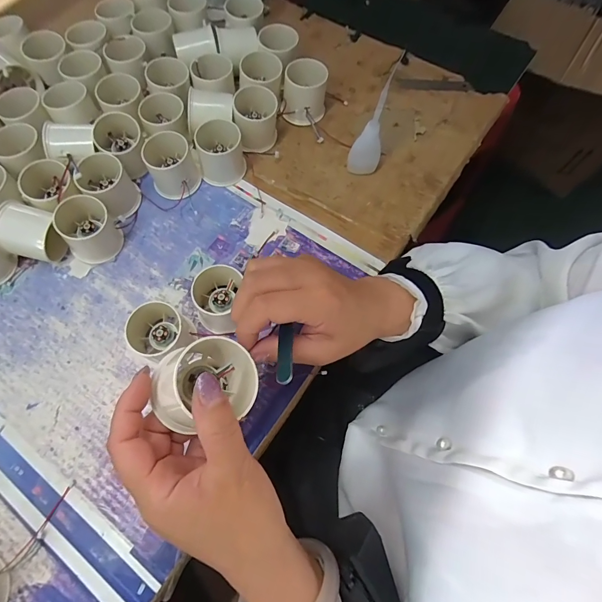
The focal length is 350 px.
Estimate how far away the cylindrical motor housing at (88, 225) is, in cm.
37.4
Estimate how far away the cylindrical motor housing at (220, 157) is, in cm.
40.3
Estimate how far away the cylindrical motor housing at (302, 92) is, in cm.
43.3
